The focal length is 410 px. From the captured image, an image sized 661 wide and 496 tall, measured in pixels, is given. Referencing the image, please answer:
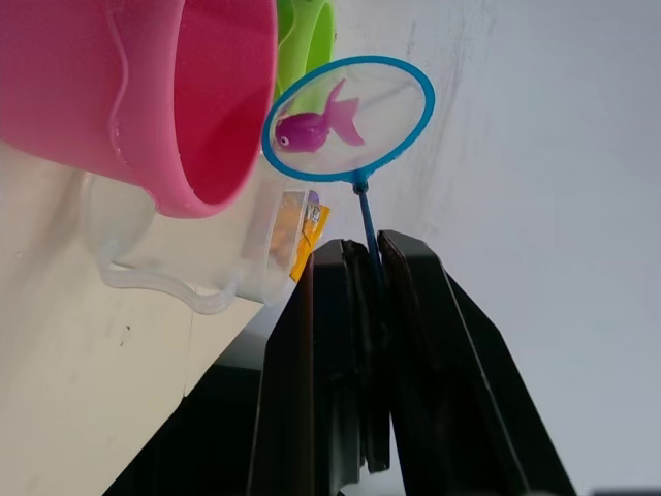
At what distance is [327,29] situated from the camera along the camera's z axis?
0.311 meters

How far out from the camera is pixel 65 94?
0.112 meters

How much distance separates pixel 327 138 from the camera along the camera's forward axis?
17.4 cm

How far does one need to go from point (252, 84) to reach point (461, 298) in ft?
0.506

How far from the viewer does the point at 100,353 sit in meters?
0.236

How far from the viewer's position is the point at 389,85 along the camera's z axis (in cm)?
18.3

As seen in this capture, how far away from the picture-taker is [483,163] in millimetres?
693

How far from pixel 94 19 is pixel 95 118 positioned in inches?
1.01

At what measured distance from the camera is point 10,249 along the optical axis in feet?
0.518

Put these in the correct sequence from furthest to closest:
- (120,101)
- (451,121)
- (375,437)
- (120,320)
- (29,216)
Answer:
(451,121), (120,320), (29,216), (120,101), (375,437)

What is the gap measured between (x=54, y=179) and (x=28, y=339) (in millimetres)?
74

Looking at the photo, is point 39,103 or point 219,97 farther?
point 219,97

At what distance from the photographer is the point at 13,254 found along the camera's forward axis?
6.32 inches

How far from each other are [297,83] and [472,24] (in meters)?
0.564

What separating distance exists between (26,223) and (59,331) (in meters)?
0.065

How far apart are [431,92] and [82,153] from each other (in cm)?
14.2

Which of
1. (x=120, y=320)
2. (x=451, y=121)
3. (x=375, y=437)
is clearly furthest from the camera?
(x=451, y=121)

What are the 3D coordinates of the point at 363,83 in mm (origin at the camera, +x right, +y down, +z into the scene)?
(15, -73, 183)

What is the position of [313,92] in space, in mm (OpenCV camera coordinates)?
(-8, -69, 183)

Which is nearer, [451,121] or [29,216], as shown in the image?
[29,216]

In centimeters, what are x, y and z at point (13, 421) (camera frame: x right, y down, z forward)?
(-14.7, 8.2, 18.5)

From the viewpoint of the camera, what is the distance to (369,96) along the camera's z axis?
0.181 meters

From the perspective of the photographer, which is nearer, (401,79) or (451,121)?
(401,79)
